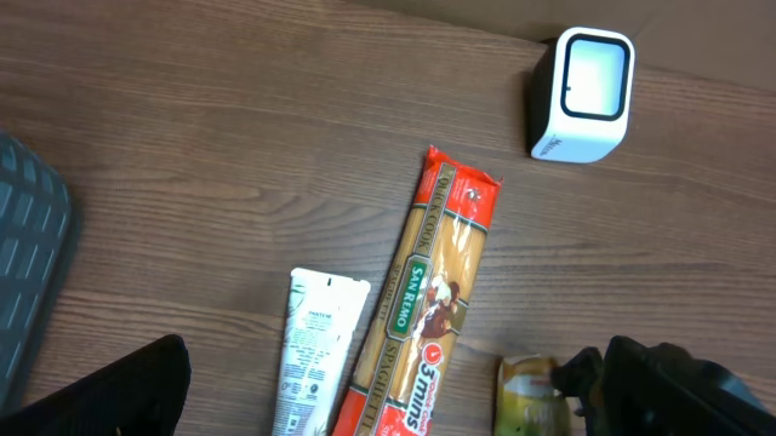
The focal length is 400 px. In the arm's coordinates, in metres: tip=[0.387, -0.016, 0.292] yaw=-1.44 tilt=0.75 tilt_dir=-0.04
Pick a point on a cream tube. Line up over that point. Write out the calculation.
Cream tube: pixel (327, 297)
Where the gripper would land: (339, 337)
Error right in the image ≈ -0.012 m
Error up in the image ≈ 0.036 m
Image right, in the arm's axes = (cos(yaw), sin(yaw)) = (cos(-1.44), sin(-1.44)) = (0.130, -0.991)
Image up, in the arm's axes = (-sin(yaw), cos(yaw)) = (0.991, 0.130)
Move = error right × image right + error up × image up = -0.012 × (0.130, -0.991) + 0.036 × (0.991, 0.130) = (0.034, 0.017) m
Target = tip + move = (0.387, -0.016) + (0.034, 0.017) = (0.421, 0.001) m
Length of the move = √(0.034² + 0.017²) = 0.038 m
Lined up before the move (within 0.02 m)? 0.038 ≥ 0.02, so no
